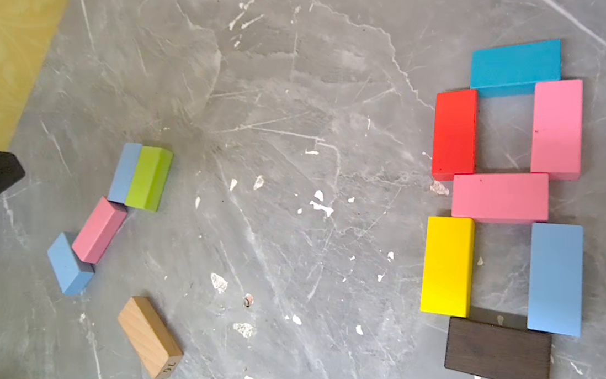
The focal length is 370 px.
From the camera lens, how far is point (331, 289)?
284 millimetres

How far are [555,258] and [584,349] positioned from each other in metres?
0.052

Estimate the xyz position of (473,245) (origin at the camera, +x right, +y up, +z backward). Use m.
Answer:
(0.117, -0.035, -0.236)

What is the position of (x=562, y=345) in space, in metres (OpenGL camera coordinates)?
(0.154, -0.086, -0.193)

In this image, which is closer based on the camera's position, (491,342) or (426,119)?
(491,342)

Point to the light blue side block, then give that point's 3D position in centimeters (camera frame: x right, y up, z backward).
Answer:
(554,279), at (14.7, -4.9, -19.2)

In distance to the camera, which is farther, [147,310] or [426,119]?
[147,310]

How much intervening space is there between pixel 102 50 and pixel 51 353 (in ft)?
1.106

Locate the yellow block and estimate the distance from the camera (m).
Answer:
[448, 267], 0.227 m

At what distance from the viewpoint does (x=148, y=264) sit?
1.289 feet

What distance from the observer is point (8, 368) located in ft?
1.495

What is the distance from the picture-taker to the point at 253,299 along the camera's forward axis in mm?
318

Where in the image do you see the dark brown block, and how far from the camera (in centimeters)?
[498,355], 19.8 centimeters

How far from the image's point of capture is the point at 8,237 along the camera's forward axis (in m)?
0.526

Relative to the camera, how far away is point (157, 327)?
35.2cm

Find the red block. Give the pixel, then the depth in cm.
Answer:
(454, 135), 24.9 cm

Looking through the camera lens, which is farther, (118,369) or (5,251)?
(5,251)

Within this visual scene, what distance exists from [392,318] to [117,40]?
475 mm

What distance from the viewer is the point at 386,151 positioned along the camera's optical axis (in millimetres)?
291

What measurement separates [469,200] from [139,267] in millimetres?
319

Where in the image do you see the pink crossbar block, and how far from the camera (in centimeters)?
[498,196], 22.2 centimeters

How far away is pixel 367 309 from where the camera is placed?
0.264 metres

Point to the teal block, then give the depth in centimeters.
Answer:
[516, 64], 23.9 centimeters
